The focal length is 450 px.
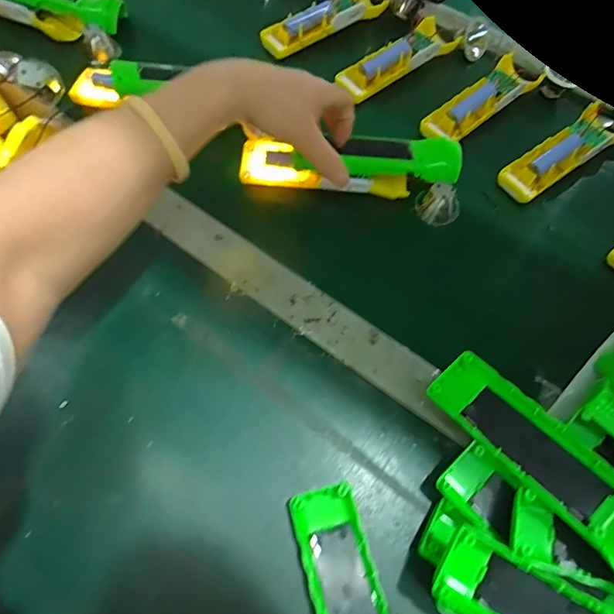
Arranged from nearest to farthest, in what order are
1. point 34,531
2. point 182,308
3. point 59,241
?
1. point 59,241
2. point 34,531
3. point 182,308

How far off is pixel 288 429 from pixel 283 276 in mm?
132

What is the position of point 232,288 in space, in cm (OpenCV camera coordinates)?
(-6.4, -1.6, 38.9)

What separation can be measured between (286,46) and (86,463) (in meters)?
0.481

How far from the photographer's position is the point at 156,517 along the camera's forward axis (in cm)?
31.8

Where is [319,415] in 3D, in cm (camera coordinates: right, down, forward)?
(0.9, 8.3, 34.5)

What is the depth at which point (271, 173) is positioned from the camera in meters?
0.438

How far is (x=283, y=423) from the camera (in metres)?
0.344

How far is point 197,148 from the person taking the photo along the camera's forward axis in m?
0.332

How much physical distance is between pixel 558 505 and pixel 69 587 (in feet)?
1.016

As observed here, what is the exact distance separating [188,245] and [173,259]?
2.0 centimetres

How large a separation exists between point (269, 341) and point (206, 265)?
89mm

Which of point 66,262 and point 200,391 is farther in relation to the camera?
point 200,391

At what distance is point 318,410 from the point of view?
0.346 m

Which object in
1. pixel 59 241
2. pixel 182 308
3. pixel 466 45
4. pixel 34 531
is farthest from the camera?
pixel 466 45

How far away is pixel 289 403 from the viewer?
0.350 m

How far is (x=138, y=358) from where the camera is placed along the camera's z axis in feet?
1.182

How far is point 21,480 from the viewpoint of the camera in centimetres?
31.3

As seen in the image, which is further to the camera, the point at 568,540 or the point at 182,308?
the point at 182,308

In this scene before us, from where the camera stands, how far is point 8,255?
0.830 feet

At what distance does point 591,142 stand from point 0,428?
596 mm

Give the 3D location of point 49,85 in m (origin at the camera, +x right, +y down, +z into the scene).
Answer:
(-0.239, -0.206, 0.418)
